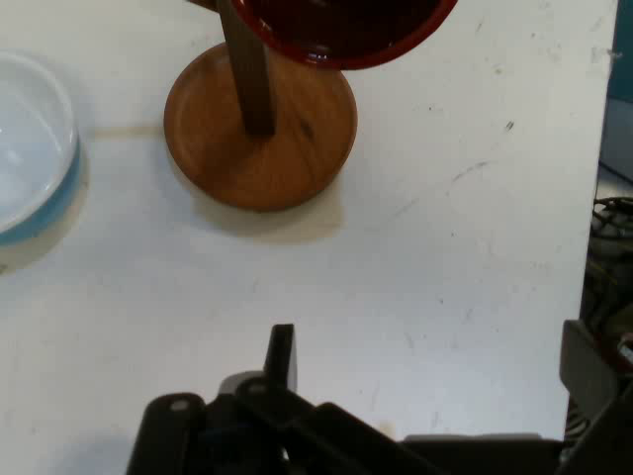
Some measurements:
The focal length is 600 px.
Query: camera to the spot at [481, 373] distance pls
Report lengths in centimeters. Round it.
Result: 41 centimeters
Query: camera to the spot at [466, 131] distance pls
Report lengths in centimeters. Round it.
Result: 47 centimeters
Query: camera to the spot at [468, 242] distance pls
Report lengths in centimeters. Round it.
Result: 44 centimeters
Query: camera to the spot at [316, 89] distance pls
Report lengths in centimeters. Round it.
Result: 48 centimeters
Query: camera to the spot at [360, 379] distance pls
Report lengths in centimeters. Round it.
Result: 41 centimeters
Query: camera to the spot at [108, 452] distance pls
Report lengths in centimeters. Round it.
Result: 39 centimeters
